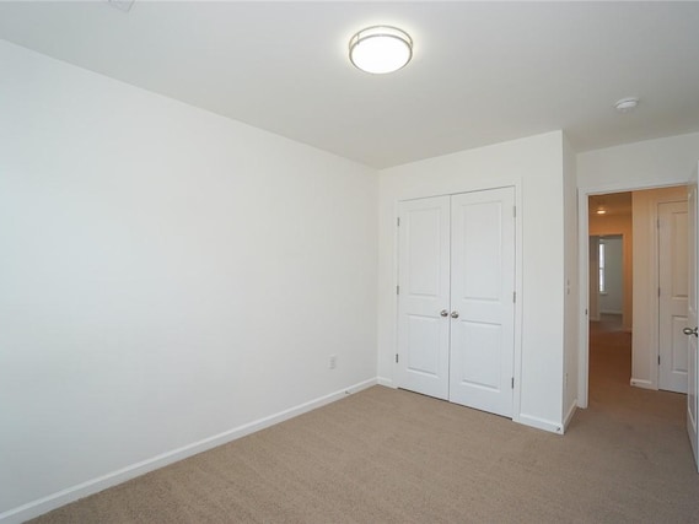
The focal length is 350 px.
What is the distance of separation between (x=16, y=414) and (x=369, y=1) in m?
2.64

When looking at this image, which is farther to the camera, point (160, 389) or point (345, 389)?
point (345, 389)

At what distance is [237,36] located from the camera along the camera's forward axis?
1.78 metres

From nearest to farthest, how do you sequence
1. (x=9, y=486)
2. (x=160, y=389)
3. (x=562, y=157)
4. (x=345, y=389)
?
1. (x=9, y=486)
2. (x=160, y=389)
3. (x=562, y=157)
4. (x=345, y=389)

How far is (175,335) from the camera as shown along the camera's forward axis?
2477 mm

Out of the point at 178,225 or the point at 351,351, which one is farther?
the point at 351,351

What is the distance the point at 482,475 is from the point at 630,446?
50.4 inches

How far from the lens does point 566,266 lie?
2945 mm

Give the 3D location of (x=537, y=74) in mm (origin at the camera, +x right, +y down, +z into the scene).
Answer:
(1093, -1091, 2009)

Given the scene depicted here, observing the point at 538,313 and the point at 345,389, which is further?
the point at 345,389

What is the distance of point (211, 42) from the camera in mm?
1838

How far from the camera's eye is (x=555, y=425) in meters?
2.80

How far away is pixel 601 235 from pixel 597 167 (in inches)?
213

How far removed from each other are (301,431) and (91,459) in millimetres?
1371

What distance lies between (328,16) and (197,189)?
152 centimetres

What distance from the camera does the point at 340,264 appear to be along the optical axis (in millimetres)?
3669

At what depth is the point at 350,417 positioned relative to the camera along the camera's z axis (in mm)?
3137

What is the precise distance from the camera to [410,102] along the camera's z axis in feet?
7.89

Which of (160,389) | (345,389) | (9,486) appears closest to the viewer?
(9,486)

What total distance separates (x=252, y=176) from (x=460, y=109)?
5.51ft

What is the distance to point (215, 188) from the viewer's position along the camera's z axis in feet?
8.81

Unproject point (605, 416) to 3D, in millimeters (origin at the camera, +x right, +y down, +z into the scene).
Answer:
(2295, 1388, 3081)

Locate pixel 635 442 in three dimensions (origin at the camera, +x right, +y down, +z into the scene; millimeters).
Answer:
(2170, 1368, 2592)
